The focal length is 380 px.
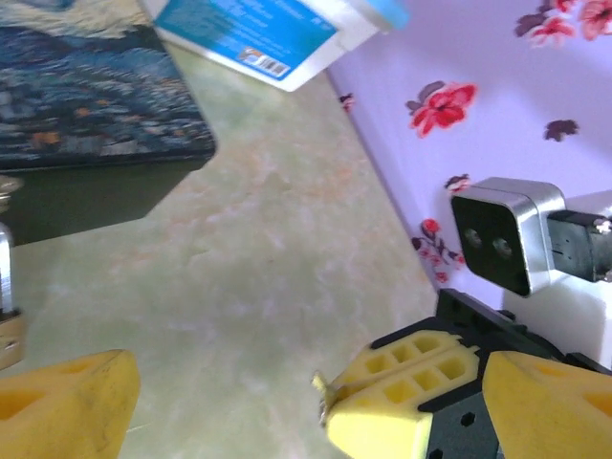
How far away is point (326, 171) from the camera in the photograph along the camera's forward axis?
0.518 meters

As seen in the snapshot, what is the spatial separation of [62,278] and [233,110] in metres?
0.266

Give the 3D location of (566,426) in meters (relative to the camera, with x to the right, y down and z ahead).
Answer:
(0.046, 0.035, 0.065)

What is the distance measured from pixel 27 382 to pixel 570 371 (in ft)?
0.358

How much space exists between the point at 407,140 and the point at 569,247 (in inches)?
23.10

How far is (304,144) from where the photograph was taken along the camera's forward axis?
0.505 m

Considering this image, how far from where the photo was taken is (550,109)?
56.4 cm

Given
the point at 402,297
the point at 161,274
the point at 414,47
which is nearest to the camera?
the point at 161,274

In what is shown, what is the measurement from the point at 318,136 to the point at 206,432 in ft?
1.378

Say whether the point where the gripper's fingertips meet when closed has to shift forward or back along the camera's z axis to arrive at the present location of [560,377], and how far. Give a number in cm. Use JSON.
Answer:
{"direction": "back", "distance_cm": 2.0}

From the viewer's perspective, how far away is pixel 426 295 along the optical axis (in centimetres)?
58.0

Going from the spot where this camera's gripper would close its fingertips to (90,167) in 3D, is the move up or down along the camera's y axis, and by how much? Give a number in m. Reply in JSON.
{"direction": "up", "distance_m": 0.057}

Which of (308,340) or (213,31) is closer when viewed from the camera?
(308,340)

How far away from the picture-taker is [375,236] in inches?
21.21

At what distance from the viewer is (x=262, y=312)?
12.40 inches

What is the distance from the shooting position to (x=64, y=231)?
0.219 metres

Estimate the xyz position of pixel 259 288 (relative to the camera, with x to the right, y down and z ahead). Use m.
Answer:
(-0.040, 0.051, 0.325)

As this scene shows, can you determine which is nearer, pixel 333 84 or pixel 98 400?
pixel 98 400

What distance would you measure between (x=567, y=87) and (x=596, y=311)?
21.56 inches

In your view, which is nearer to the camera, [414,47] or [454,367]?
[454,367]

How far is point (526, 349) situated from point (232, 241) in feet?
0.776

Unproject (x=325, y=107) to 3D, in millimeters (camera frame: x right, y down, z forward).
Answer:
(32, -201, 619)

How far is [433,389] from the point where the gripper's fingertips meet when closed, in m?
0.070

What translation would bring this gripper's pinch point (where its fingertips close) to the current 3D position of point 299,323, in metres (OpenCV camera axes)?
(-0.007, 0.056, 0.247)

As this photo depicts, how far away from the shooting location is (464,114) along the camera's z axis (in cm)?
63.1

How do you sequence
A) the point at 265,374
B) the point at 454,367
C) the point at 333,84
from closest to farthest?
1. the point at 454,367
2. the point at 265,374
3. the point at 333,84

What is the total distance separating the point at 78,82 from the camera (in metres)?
0.176
